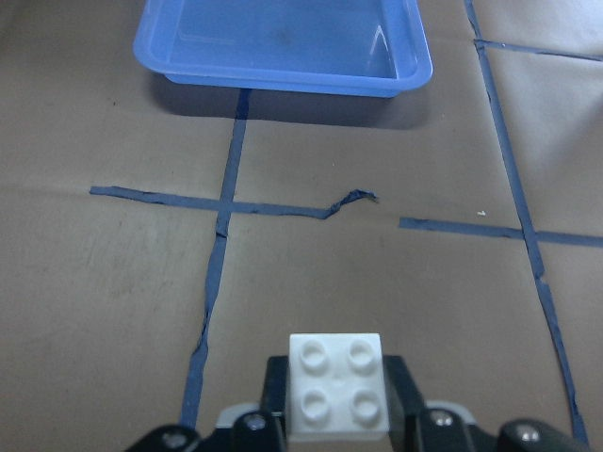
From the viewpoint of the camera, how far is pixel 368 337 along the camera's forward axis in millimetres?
153

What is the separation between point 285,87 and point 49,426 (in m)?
0.293

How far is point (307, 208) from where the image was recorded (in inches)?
13.30

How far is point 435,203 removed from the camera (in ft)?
1.154

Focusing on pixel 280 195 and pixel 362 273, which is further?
pixel 280 195

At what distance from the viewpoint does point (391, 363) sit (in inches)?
5.83

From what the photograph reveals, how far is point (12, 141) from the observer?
346mm

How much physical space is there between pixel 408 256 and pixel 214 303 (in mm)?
143

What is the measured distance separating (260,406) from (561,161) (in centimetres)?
37.6

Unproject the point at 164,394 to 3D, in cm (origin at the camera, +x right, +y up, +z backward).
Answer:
(-8.2, -10.0, -26.0)

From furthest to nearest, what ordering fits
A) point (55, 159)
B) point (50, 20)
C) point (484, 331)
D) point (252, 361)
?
point (50, 20), point (55, 159), point (484, 331), point (252, 361)

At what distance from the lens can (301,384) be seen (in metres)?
0.144

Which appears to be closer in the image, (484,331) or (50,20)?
(484,331)

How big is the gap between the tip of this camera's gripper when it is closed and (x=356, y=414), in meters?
0.023

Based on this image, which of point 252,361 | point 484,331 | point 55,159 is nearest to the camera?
point 252,361

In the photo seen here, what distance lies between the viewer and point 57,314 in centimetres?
27.7

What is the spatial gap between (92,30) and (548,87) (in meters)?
0.459

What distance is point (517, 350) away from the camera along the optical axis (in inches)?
11.56

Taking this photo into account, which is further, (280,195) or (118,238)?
(280,195)

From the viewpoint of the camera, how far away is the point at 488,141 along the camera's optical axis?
1.294 feet

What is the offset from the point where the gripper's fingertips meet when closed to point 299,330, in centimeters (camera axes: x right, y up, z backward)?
(-1.5, -1.1, -12.7)

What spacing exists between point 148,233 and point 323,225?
5.02 inches

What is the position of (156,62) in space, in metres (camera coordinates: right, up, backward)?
(-0.121, 0.135, -0.362)

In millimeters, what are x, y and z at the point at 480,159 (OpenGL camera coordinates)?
(154, 58, -382)

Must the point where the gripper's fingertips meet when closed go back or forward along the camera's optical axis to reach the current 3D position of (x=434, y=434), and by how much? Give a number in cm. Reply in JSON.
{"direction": "back", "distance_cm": 5.4}

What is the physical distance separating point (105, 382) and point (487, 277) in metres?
0.266

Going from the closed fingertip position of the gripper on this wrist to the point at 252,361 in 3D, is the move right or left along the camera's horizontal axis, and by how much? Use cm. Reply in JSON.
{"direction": "left", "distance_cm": 4.3}
